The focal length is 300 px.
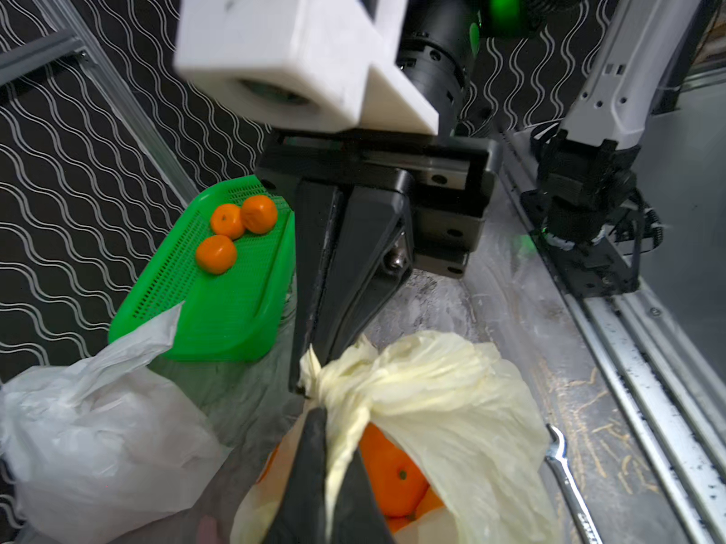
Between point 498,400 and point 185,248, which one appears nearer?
point 498,400

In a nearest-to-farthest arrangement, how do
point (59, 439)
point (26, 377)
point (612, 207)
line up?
1. point (59, 439)
2. point (26, 377)
3. point (612, 207)

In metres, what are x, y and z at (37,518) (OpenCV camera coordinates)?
(-0.302, 0.215, 0.264)

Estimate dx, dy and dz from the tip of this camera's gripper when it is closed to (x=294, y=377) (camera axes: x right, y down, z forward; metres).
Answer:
(-0.017, -0.008, 0.020)

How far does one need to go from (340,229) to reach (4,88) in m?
0.678

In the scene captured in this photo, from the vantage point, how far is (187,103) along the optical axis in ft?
2.057

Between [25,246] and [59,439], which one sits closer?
[59,439]

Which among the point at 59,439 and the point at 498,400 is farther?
the point at 59,439

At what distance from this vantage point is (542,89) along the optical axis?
0.619m

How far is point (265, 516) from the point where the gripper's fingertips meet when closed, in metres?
0.036

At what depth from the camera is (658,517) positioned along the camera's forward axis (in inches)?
11.31

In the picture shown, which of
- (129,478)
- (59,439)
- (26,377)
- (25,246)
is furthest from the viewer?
(25,246)

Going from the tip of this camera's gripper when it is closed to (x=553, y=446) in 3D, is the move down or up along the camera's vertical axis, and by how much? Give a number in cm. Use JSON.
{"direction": "down", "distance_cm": 11.2}

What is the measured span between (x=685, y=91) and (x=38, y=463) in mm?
1069

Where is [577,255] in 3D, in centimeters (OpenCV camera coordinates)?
(28.6, -2.2, 44.0)

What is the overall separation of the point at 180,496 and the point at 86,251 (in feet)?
1.521

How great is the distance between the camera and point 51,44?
1.506ft

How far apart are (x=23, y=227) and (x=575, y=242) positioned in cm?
81.6

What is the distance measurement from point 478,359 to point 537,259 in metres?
0.404

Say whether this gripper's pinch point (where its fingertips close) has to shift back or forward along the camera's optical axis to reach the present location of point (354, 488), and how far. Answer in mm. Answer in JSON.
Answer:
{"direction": "back", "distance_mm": 31}

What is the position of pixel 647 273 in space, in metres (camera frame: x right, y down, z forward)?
(0.352, 0.000, 0.418)

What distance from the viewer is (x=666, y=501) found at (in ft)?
0.958

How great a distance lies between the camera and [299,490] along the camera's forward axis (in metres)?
0.065

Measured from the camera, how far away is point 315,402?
106 mm

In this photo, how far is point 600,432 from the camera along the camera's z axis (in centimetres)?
32.8

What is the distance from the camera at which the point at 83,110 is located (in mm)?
533

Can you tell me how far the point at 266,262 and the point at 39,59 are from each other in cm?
48.6
